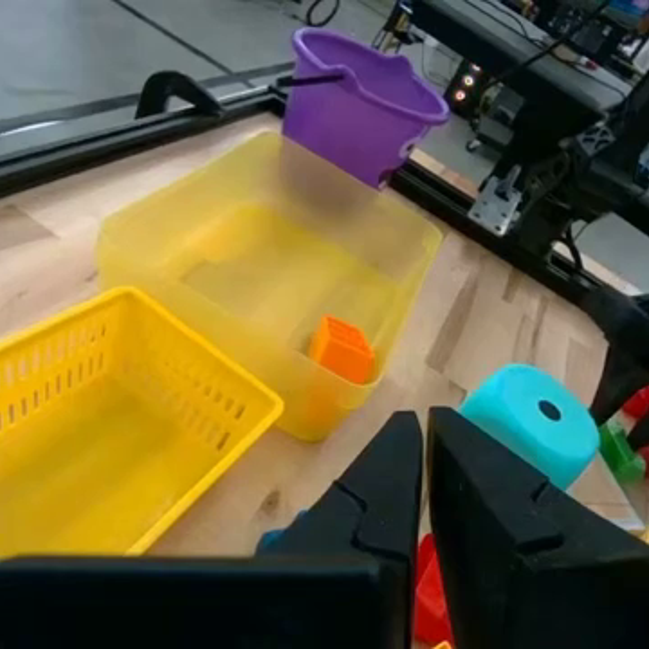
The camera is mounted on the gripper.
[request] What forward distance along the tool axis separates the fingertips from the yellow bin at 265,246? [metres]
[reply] 0.410 metres more.
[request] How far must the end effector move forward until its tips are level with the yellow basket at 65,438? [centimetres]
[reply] The yellow basket at 65,438: 16.9 centimetres.
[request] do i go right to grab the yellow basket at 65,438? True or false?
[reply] False
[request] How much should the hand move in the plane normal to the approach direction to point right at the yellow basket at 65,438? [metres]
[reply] It's 0.169 metres left and 0.101 metres down in the gripper's frame.
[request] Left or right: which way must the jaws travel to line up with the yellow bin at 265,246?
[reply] Easy: left.
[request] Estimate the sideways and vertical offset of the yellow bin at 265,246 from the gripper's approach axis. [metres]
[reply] The in-plane displacement from the gripper axis to the yellow bin at 265,246 amounts to 0.102 metres left and 0.050 metres down.
